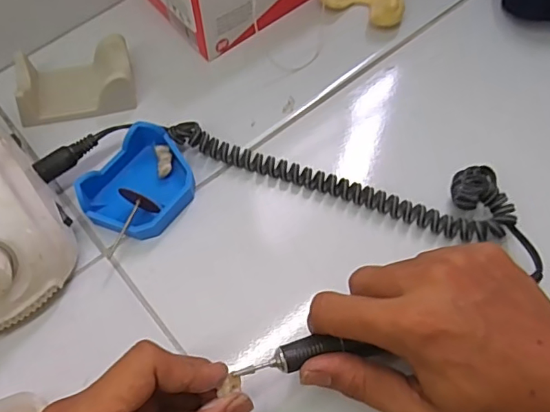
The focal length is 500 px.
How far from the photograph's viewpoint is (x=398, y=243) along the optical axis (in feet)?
1.13

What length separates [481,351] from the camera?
229 mm

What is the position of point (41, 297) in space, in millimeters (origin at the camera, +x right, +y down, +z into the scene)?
(-150, 59, 309)

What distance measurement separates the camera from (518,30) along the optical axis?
17.22 inches

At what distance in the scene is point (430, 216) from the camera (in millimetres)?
343

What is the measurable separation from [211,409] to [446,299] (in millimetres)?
132

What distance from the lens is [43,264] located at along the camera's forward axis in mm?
299

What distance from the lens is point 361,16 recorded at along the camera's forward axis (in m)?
0.44

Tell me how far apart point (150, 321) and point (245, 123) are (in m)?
0.17

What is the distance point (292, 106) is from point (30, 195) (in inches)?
7.98

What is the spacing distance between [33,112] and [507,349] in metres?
0.36

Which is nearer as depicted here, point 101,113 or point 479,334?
point 479,334

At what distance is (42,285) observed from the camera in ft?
1.00

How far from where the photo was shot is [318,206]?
358 millimetres

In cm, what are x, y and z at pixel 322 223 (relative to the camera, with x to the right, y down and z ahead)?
(3.3, 1.4, 35.3)

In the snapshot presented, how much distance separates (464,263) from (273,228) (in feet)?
0.45

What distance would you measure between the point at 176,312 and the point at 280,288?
0.237ft

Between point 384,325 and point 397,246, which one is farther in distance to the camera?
point 397,246

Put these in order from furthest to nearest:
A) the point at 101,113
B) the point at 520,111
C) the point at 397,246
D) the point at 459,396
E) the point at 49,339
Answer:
the point at 520,111, the point at 101,113, the point at 397,246, the point at 49,339, the point at 459,396

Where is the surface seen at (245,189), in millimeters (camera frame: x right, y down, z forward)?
(-22, -11, 364)

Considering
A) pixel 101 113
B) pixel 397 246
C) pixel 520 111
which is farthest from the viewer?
pixel 520 111

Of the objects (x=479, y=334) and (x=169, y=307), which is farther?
(x=169, y=307)

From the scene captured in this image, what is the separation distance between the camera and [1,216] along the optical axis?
28.4 centimetres
